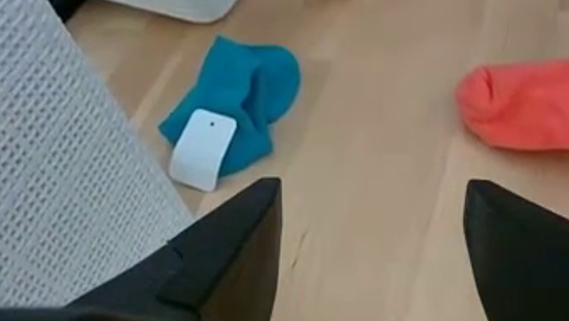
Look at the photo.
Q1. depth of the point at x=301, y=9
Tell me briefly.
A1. Approximately 16.3 inches.

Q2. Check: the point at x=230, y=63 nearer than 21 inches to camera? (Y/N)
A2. Y

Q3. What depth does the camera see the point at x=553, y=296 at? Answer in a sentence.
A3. Its depth is about 2.8 inches.

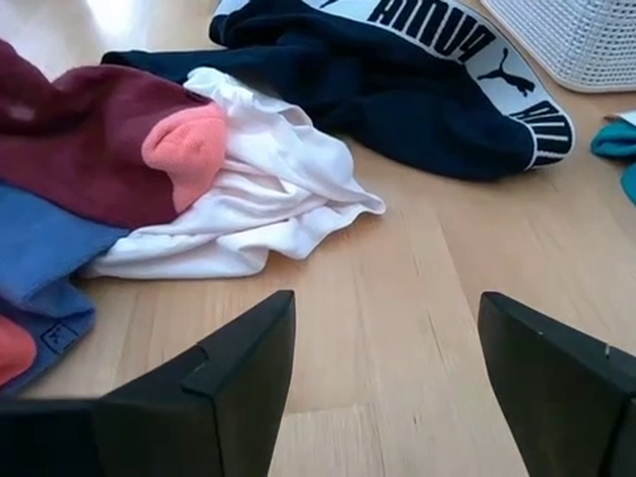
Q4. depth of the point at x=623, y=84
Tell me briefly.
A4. Approximately 11.3 inches.

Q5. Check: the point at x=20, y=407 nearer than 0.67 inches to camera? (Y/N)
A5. N

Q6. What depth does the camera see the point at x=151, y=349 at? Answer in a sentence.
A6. Its depth is about 7.1 inches.

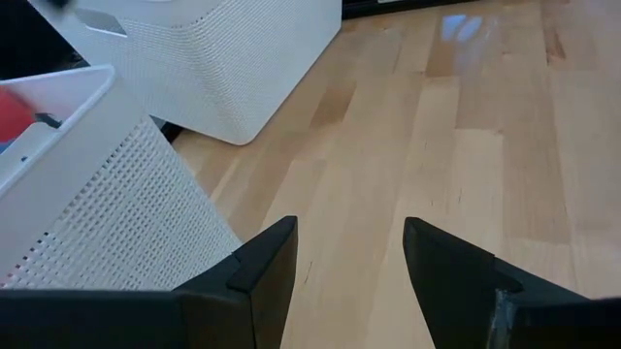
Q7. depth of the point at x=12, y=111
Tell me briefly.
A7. Approximately 8.6 inches.

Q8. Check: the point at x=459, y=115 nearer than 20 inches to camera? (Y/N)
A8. Y

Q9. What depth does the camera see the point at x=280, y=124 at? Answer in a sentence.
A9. Its depth is about 17.8 inches.

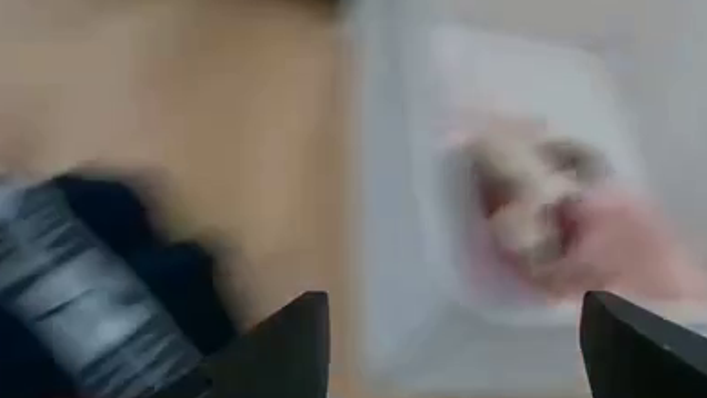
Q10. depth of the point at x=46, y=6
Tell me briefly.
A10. Approximately 18.4 inches.

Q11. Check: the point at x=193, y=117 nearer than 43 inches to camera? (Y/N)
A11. Y

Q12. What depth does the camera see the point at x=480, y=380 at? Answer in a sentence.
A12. Its depth is about 12.2 inches.

